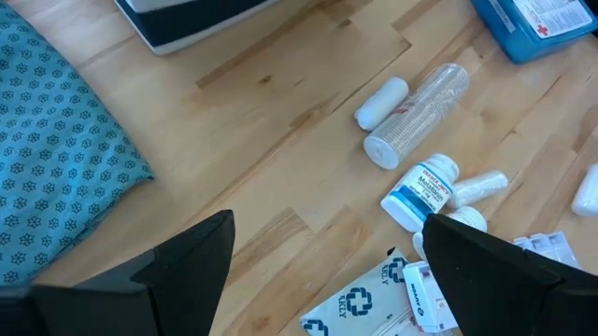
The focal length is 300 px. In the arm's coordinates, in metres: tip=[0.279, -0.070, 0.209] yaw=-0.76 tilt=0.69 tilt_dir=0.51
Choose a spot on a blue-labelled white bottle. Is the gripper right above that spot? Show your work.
Blue-labelled white bottle: at (420, 192)
Where the gripper would land: (262, 252)
Gap right in the image ≈ 0.159 m
Gap up in the image ≈ 0.060 m
Image right, in the arm's axes = (cos(yaw), sin(yaw)) = (cos(-0.76), sin(-0.76)) = (0.725, -0.689)
Image up, in the arm's axes = (-sin(yaw), cos(yaw)) = (0.689, 0.725)
Move = gap right · image right + gap up · image up = 0.159 · (0.725, -0.689) + 0.060 · (0.689, 0.725) = (0.157, -0.066) m
Goal = tip + move = (0.279, -0.070) + (0.157, -0.066) = (0.436, -0.136) m
Distance to move = √(0.157² + (-0.066)²) = 0.170 m
Lined up (within 0.02 m)? 0.170 ≥ 0.02, so no
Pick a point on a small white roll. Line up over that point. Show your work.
Small white roll: at (382, 101)
Where the gripper would land: (262, 252)
Gap right in the image ≈ 0.132 m
Gap up in the image ≈ 0.173 m
Image right, in the arm's axes = (cos(yaw), sin(yaw)) = (cos(-0.76), sin(-0.76)) = (0.725, -0.689)
Image up, in the arm's axes = (-sin(yaw), cos(yaw)) = (0.689, 0.725)
Move = gap right · image right + gap up · image up = 0.132 · (0.725, -0.689) + 0.173 · (0.689, 0.725) = (0.215, 0.034) m
Goal = tip + move = (0.279, -0.070) + (0.215, 0.034) = (0.494, -0.036) m
Distance to move = √(0.215² + 0.034²) = 0.218 m
Already lined up (within 0.02 m)? 0.218 ≥ 0.02, so no
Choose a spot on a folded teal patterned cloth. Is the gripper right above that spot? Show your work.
Folded teal patterned cloth: at (56, 159)
Where the gripper would land: (262, 252)
Gap right in the image ≈ -0.195 m
Gap up in the image ≈ 0.080 m
Image right, in the arm's axes = (cos(yaw), sin(yaw)) = (cos(-0.76), sin(-0.76)) = (0.725, -0.689)
Image up, in the arm's axes = (-sin(yaw), cos(yaw)) = (0.689, 0.725)
Move = gap right · image right + gap up · image up = -0.195 · (0.725, -0.689) + 0.080 · (0.689, 0.725) = (-0.086, 0.192) m
Goal = tip + move = (0.279, -0.070) + (-0.086, 0.192) = (0.193, 0.122) m
Distance to move = √((-0.086)² + 0.192²) = 0.210 m
Lined up (within 0.02 m)? 0.210 ≥ 0.02, so no
